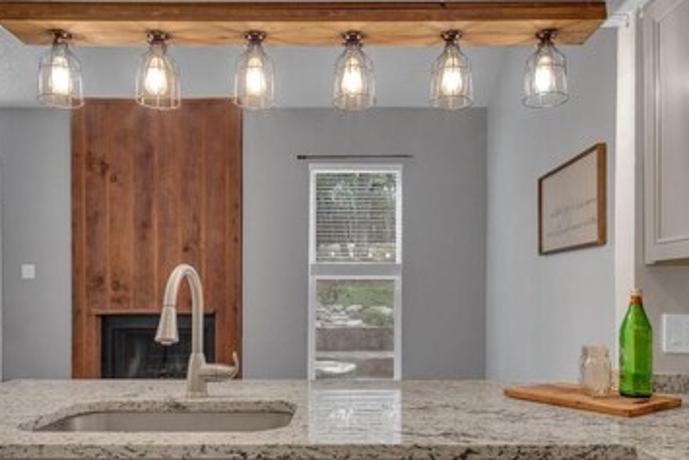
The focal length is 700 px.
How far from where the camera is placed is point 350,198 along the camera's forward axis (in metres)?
5.22

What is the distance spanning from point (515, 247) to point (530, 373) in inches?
33.1

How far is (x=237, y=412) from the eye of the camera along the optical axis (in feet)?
6.19

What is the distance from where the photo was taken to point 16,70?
14.9 ft

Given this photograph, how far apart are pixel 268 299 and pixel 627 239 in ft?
11.0

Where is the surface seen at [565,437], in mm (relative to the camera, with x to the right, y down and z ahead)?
(453, 427, 1422)

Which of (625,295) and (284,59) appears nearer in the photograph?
(625,295)

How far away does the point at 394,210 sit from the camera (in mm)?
5235

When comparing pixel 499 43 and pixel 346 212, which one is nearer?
pixel 499 43

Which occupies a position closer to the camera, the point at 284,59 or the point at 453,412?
the point at 453,412

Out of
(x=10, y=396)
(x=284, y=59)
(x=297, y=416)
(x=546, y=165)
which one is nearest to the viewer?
(x=297, y=416)

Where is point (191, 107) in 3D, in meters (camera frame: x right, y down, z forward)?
(-1.12, -0.88, 5.16)

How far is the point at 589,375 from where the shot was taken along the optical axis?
6.26ft

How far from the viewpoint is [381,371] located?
17.1ft

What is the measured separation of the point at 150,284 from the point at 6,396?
313 centimetres

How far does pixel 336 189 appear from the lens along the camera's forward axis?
523 cm

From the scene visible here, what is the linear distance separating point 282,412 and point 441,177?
11.7 feet

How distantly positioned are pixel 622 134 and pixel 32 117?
4.39 m

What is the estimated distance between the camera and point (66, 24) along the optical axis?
199 cm

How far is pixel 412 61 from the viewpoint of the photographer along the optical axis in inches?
188

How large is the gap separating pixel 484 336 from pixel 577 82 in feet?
7.58

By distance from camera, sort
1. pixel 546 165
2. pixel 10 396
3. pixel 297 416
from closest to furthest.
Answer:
pixel 297 416 < pixel 10 396 < pixel 546 165

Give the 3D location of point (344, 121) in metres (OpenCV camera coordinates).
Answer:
(0.00, -0.78, 5.20)
